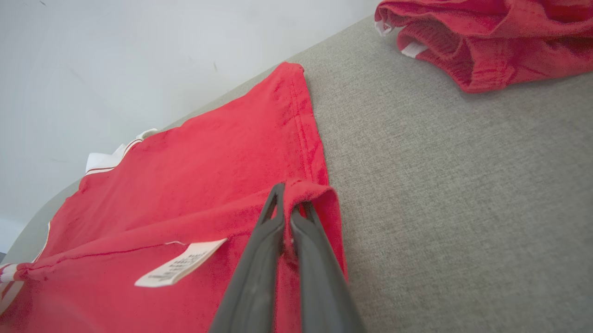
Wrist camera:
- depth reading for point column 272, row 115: 0.22 metres
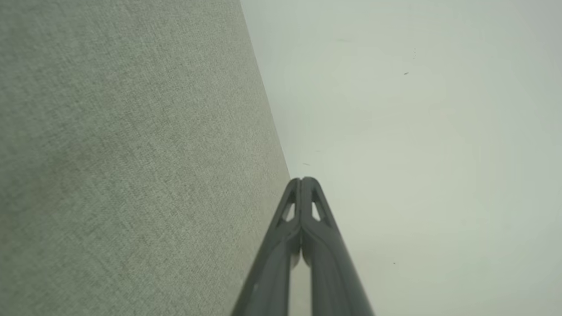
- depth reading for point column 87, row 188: 0.15 metres
